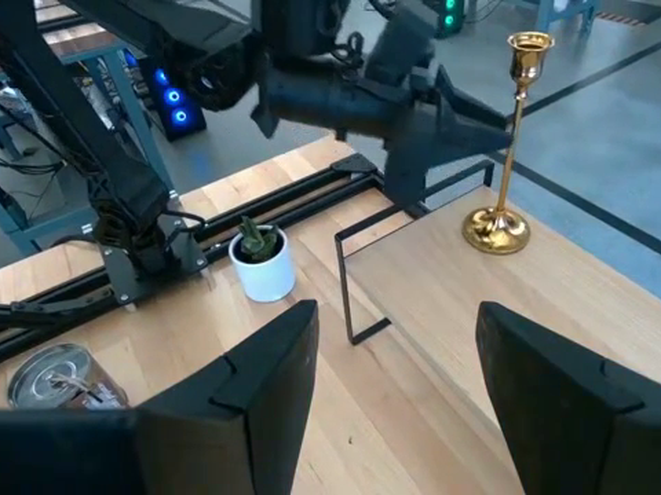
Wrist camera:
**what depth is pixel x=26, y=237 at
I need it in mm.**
About 1798 millimeters.

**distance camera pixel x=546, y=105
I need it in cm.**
About 253.4 centimeters.

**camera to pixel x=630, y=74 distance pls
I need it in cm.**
About 267.0 centimeters.

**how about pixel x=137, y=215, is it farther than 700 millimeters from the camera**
No.

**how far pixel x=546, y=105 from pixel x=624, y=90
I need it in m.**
About 0.521 meters.

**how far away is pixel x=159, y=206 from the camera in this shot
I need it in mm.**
About 587 millimeters.

